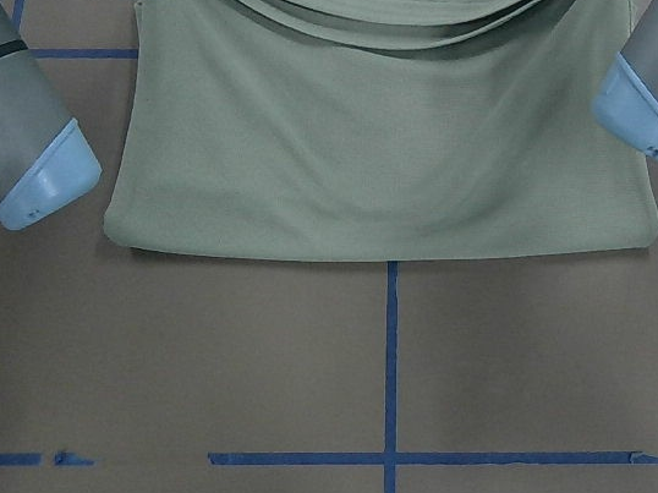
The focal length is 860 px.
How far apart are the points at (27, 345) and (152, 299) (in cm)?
11.9
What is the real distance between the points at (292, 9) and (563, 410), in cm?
47.8
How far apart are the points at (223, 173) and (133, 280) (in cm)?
13.2
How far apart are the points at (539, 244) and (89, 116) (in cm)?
46.8
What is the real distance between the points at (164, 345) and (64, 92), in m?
0.287
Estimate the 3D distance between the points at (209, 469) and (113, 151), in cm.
32.2
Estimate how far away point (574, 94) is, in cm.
86.5
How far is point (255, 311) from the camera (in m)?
0.801
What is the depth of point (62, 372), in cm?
78.4
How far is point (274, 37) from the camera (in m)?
0.884
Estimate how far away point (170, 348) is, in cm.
79.2
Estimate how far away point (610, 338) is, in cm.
79.5
